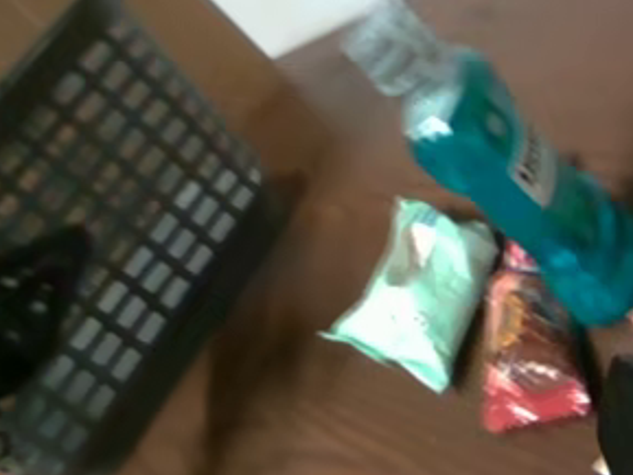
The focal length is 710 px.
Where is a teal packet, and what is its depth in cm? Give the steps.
Location: (408, 320)
Edge pixels: (384, 361), (451, 221)
Apparent size = √((451 - 384)² + (361 - 221)²) = 155 px
Actual size ≈ 8.8 cm
Depth = focal length · actual size / apparent size = 710 · 8.8 / 155 = 40.3 cm
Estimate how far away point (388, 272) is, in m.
0.41
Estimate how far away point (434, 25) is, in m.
0.72
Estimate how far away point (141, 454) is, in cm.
57.6
